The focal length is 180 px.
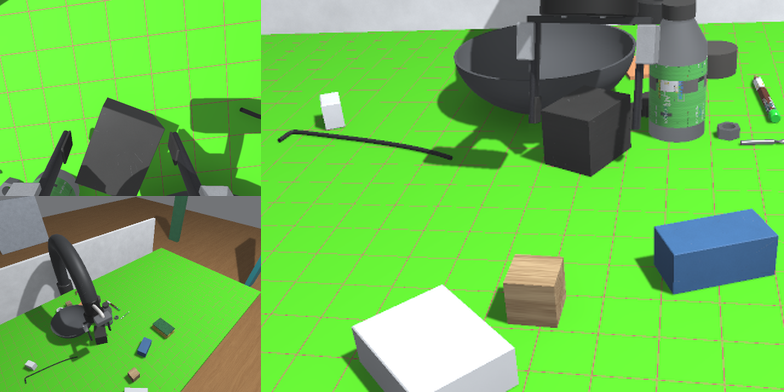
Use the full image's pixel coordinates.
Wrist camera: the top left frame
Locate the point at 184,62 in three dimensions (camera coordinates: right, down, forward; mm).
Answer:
(54, -36, 189)

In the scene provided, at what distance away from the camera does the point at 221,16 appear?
18.5 centimetres

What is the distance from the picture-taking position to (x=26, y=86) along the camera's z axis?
0.182 metres

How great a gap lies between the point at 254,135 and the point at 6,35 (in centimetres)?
27.9

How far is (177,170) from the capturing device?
204mm

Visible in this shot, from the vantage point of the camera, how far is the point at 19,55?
0.582 feet

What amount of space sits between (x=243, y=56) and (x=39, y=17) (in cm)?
20.8

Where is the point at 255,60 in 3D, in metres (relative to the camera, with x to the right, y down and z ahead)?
(0.126, -0.038, 0.193)

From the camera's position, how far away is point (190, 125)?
198 millimetres

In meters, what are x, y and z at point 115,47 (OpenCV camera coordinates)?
(-0.016, -0.051, 0.183)

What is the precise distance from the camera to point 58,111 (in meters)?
0.187

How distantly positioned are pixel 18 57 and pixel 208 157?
0.749 feet

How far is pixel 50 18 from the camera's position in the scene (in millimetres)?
175

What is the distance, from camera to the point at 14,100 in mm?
183

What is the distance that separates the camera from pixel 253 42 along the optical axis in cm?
19.1
